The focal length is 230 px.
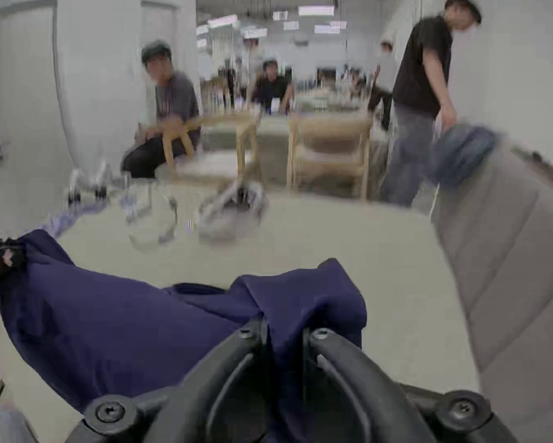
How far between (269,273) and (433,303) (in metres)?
0.45

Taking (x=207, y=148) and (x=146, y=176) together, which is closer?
(x=146, y=176)

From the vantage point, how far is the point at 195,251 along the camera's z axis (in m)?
0.71

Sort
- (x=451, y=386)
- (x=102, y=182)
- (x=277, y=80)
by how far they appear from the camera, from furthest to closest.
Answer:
(x=277, y=80)
(x=102, y=182)
(x=451, y=386)

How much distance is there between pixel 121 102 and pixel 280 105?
1.99 meters

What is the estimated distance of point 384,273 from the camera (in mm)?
594

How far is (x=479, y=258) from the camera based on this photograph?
39.3 centimetres

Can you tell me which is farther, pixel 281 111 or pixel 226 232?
pixel 281 111

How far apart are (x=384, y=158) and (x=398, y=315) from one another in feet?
5.44

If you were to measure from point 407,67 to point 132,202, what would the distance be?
5.656 feet

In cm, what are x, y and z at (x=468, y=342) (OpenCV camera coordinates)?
(44.4, 28.9, 36.5)

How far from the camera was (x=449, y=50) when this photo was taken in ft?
2.69

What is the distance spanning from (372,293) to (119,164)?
289.2 centimetres

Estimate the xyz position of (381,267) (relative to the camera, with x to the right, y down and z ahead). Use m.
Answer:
(0.299, 0.134, 0.611)

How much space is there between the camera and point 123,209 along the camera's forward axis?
964mm

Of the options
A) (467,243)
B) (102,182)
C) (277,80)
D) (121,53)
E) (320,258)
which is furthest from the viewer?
(277,80)

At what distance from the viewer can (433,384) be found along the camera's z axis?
0.32 m

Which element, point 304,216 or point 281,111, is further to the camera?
point 281,111

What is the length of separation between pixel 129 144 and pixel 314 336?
10.224 feet

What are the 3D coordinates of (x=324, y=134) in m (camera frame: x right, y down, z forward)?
(0.276, -0.510, 1.274)

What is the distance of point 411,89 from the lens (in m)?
1.09

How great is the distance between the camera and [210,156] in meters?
1.57

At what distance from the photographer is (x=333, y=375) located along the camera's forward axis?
64mm
